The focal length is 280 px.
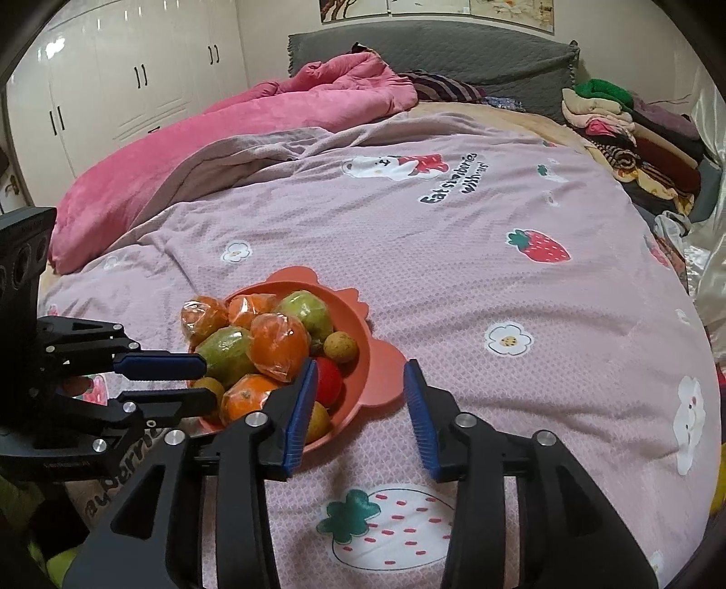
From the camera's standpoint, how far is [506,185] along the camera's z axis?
357 millimetres

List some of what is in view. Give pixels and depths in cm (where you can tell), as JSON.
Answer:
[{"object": "rumpled pink blanket", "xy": [191, 150]}, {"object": "grey headboard", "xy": [454, 55]}, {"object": "pale pink quilt", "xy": [454, 281], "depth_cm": 22.2}]

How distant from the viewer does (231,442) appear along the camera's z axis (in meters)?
0.064

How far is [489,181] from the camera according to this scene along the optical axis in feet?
1.208

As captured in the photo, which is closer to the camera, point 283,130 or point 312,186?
point 312,186

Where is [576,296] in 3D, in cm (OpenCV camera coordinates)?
(19.1, -0.2, 19.2)

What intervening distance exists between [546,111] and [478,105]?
1.787 ft

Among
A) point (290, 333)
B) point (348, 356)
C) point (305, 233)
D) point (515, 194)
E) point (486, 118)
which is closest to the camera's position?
point (290, 333)

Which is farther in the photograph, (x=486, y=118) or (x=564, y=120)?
(x=564, y=120)

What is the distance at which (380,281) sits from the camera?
0.768 ft

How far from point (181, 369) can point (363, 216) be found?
0.786ft

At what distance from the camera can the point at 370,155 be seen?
0.450 meters

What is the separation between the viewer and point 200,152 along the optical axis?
345 millimetres

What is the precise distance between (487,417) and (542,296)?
0.119m

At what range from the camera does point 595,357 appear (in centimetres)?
14.9

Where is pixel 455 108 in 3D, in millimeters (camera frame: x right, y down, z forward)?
(440, -877, 1007)

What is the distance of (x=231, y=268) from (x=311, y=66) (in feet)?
4.413

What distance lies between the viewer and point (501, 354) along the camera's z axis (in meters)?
0.168
